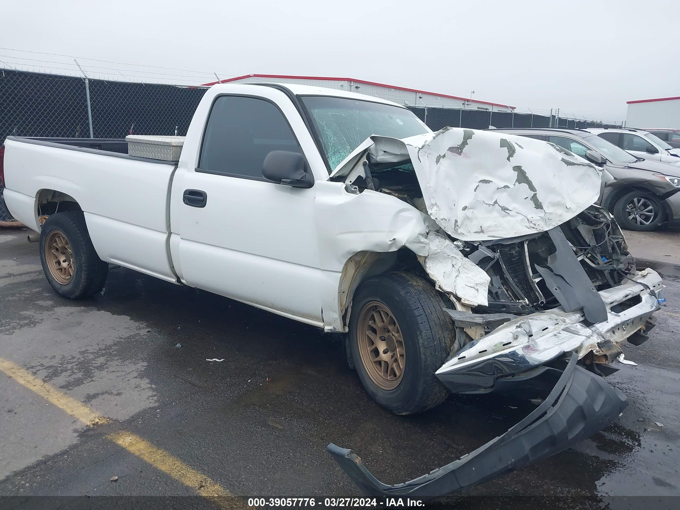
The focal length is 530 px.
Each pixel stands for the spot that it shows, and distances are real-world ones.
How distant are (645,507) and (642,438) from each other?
711mm

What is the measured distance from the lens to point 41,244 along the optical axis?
5508 mm

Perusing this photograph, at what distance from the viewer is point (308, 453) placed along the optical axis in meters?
3.01

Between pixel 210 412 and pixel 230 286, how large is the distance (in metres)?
1.00

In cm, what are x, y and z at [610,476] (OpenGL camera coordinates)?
(144, -118, -284)

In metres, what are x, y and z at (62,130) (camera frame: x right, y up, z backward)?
(-4.82, 2.16, -9.24)

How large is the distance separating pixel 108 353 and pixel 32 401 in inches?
32.0

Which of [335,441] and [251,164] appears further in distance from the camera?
[251,164]

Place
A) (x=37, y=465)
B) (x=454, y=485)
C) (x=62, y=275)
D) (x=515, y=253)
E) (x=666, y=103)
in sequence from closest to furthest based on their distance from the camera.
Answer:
(x=454, y=485)
(x=37, y=465)
(x=515, y=253)
(x=62, y=275)
(x=666, y=103)

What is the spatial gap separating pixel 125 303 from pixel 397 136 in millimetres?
3269

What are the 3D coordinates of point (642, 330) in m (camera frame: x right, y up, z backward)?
(2.02, -0.50, -3.55)

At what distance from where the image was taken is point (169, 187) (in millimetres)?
4297

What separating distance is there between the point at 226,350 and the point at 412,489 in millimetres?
2386

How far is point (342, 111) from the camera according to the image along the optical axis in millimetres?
4102

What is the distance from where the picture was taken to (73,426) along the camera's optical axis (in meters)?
3.24

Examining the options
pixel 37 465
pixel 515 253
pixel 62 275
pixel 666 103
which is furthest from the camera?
pixel 666 103

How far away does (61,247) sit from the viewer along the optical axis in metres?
5.46

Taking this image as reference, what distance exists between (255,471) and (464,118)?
16983 mm

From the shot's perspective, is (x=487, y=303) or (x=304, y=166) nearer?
(x=487, y=303)

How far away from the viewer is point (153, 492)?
2.66 m

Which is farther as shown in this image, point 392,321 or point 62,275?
point 62,275

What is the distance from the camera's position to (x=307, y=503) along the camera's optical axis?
8.58 feet

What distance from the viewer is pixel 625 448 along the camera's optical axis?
10.2ft
